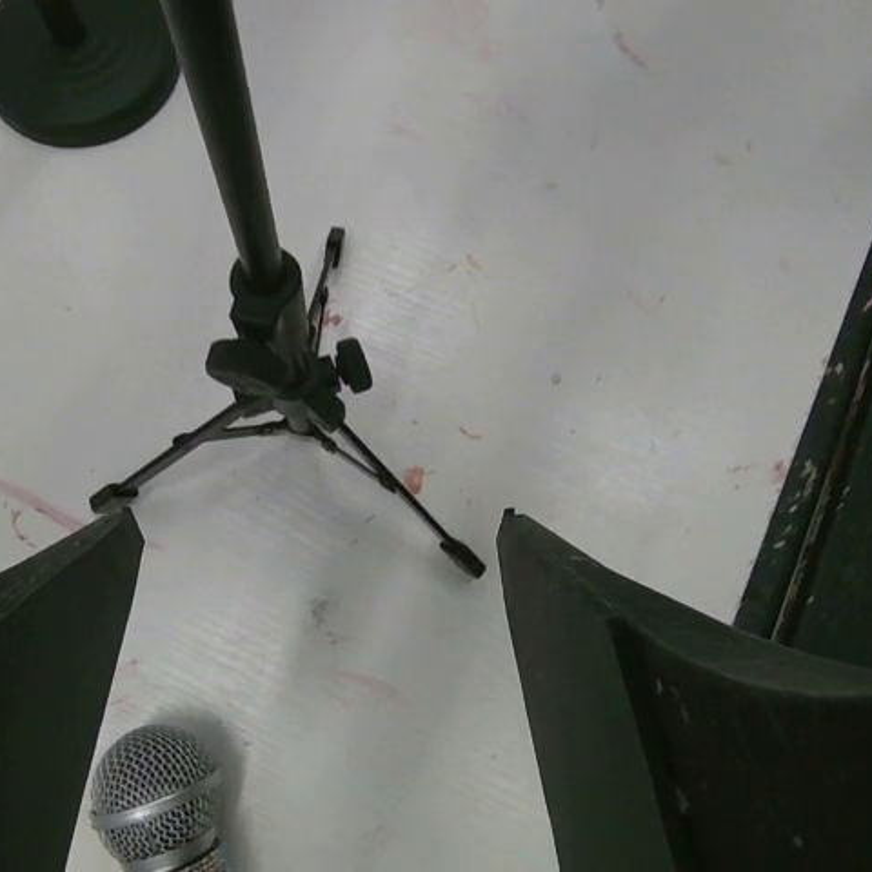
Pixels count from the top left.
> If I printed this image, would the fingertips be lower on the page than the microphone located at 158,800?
no
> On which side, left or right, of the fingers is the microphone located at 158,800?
left
